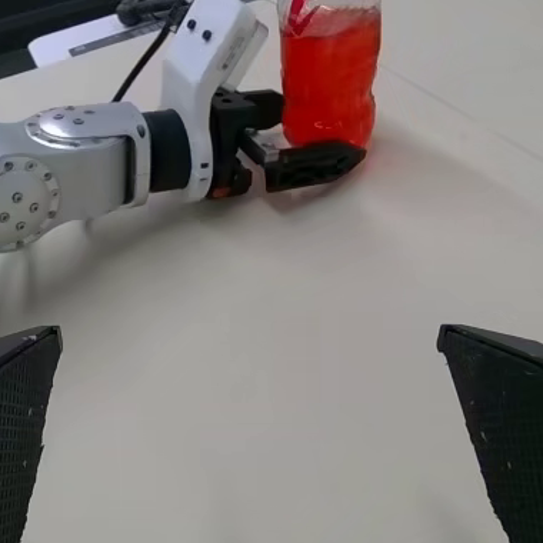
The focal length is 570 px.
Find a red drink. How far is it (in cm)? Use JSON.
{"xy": [329, 63], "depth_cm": 32.8}
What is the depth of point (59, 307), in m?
0.331
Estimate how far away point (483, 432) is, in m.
0.090
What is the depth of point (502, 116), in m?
0.397
